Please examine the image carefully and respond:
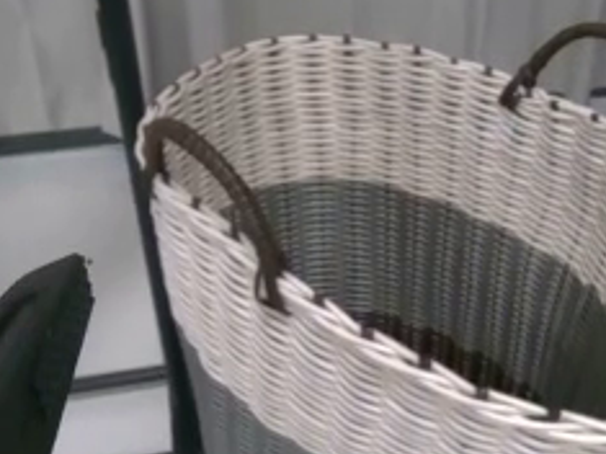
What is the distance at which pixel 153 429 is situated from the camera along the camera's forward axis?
3.282 ft

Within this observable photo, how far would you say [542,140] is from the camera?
0.699 metres

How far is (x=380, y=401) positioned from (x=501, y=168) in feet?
1.138

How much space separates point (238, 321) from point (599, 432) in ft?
0.765

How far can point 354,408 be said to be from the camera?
1.596ft

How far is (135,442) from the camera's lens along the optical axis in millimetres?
986

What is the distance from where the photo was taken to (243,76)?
78.9 cm

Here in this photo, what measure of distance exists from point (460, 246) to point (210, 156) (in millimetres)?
413

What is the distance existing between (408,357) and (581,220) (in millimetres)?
327

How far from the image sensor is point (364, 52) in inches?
31.36

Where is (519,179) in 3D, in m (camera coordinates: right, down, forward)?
(0.193, -0.041, 0.739)

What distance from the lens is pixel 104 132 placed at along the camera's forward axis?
1541 mm

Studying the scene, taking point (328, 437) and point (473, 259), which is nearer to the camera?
point (328, 437)

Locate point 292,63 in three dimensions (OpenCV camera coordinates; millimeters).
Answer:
(-9, -155, 818)

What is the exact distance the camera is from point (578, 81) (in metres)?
1.579

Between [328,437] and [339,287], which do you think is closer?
[328,437]

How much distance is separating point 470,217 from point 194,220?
13.99 inches

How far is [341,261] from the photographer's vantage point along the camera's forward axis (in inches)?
35.82

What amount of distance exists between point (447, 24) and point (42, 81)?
2.361ft

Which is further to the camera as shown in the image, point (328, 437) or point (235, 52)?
point (235, 52)

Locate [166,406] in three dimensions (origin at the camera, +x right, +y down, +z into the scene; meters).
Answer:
(-0.169, 0.225, 1.033)
